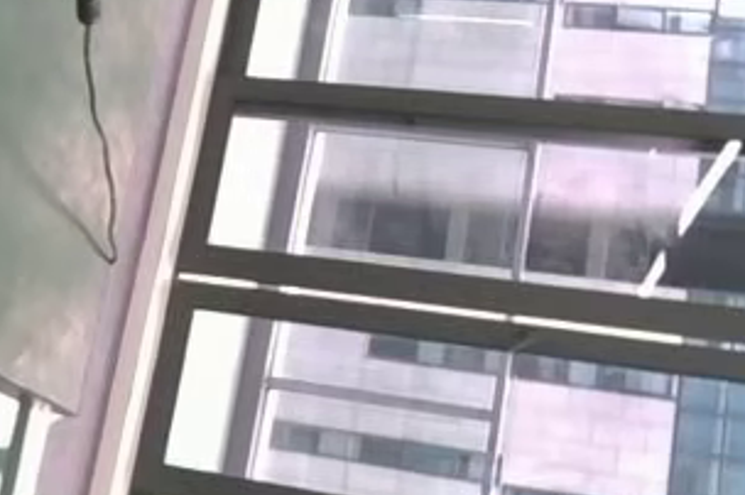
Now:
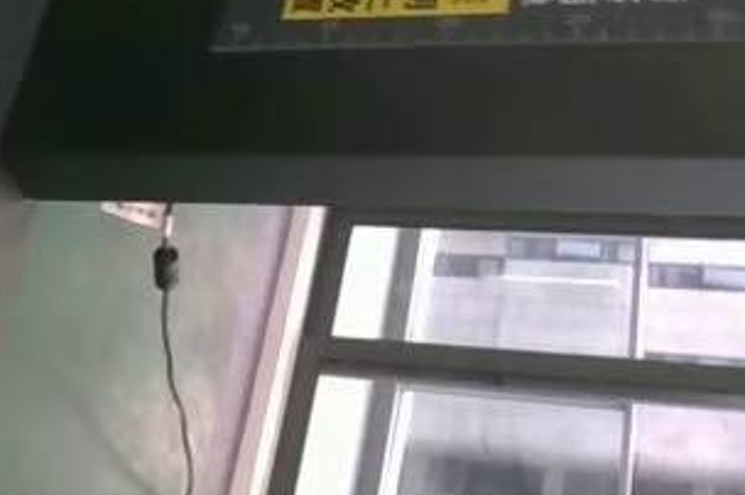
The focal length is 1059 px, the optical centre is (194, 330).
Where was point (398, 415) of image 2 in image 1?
[310, 156]
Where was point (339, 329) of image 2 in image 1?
[253, 69]
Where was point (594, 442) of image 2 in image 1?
[498, 182]
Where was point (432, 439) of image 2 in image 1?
[343, 181]
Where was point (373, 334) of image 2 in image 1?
[287, 74]
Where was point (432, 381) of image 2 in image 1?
[344, 121]
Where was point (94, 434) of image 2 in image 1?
[24, 166]
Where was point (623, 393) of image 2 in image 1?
[530, 134]
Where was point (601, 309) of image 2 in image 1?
[514, 50]
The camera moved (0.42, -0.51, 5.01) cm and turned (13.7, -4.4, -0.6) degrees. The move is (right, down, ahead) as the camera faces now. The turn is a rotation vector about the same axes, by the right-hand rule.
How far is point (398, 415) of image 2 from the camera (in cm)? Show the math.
In image 1: (310, 156)
Lens distortion: small
With the camera's turn undone = (310, 156) rotated by (-13.7, 4.4, 0.6) degrees = (392, 412)
Disparity in x = 392 − 398 = -6 px, too small to triangulate
Depth ≈ 298.4 cm
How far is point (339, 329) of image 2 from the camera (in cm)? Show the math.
In image 1: (253, 69)
Lens distortion: small
With the camera's turn undone = (253, 69) rotated by (-13.7, 4.4, 0.6) degrees = (334, 328)
Disparity in x = 334 − 339 = -5 px, too small to triangulate
Depth ≈ 317.0 cm
